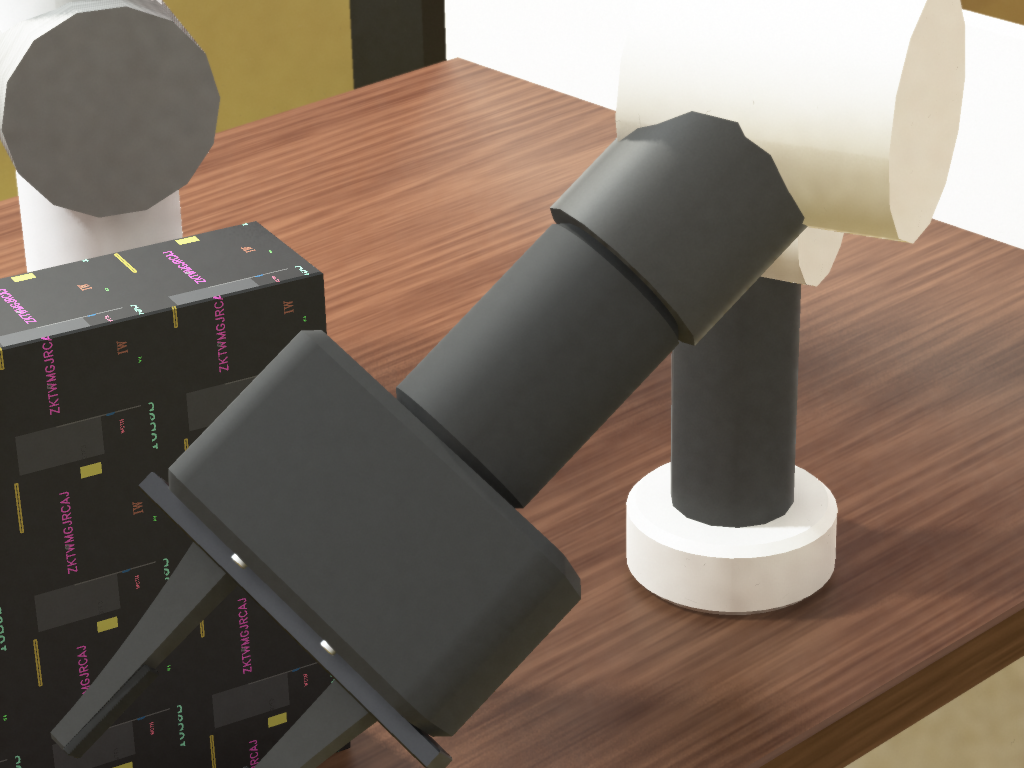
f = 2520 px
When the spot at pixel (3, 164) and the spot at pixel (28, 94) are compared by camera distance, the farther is the spot at pixel (3, 164).
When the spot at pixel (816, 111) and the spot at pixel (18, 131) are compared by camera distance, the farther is the spot at pixel (18, 131).
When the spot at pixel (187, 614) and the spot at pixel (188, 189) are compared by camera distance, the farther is the spot at pixel (188, 189).
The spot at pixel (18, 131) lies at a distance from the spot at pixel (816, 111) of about 22.5 in.
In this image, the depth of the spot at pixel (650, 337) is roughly 26.6 in.
